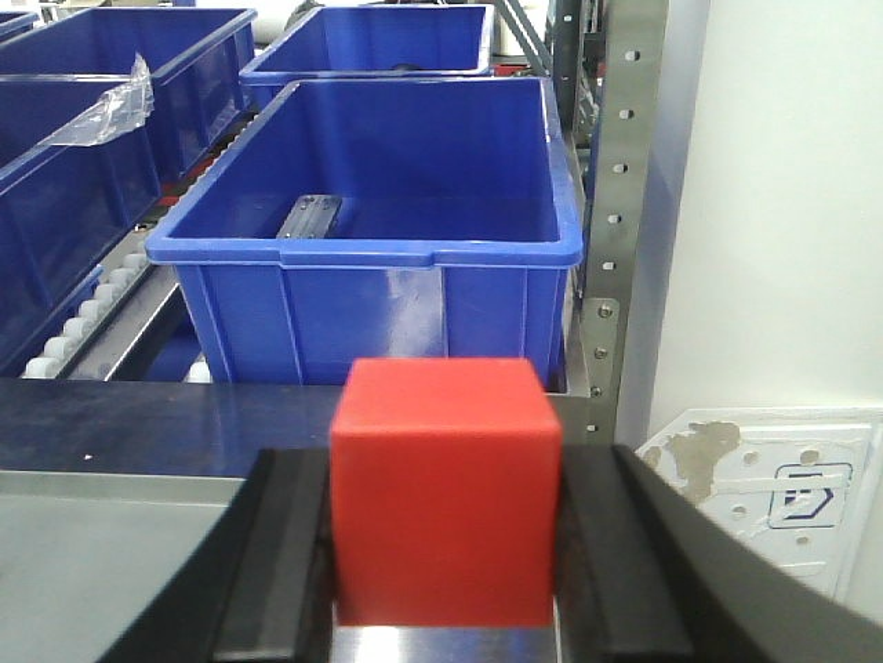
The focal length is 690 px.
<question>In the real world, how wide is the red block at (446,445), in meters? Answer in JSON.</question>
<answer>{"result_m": 0.032}</answer>
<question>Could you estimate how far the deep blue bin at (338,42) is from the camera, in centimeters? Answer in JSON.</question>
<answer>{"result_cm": 128.9}</answer>
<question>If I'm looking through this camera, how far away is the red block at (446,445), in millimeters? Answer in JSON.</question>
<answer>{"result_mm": 92}</answer>
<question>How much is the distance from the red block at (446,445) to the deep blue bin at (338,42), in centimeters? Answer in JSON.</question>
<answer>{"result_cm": 131.8}</answer>
